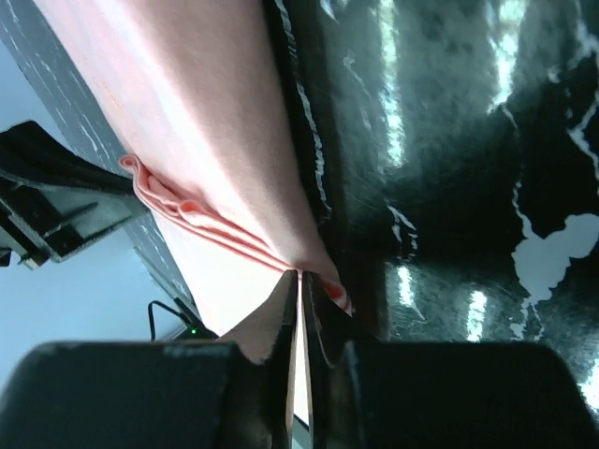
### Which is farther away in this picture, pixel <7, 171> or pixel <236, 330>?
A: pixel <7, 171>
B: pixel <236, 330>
A

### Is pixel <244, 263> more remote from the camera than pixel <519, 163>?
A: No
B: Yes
B

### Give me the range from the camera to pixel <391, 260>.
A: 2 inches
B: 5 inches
B

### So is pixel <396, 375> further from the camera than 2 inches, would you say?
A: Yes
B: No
B

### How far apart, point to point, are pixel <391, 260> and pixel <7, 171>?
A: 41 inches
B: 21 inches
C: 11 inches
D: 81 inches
C

